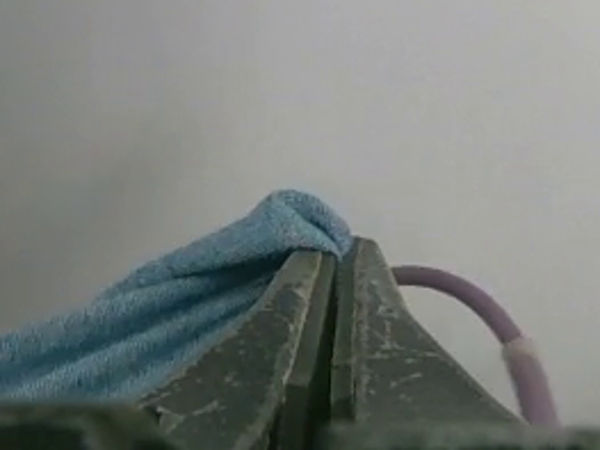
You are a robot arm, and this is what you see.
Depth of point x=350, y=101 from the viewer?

592 millimetres

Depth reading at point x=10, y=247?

714 millimetres

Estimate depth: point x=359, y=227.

634 millimetres

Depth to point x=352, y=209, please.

629 millimetres

